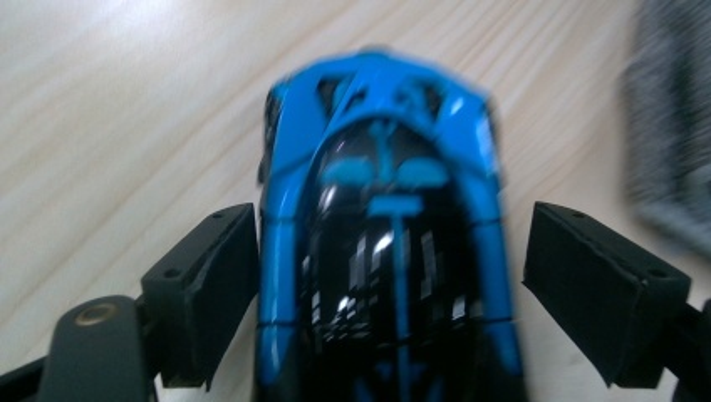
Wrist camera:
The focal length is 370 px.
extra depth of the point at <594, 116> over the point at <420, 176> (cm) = 5.3
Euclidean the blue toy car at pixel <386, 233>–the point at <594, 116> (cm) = 11.0
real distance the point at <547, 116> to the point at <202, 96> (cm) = 12.7
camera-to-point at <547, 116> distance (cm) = 13.6
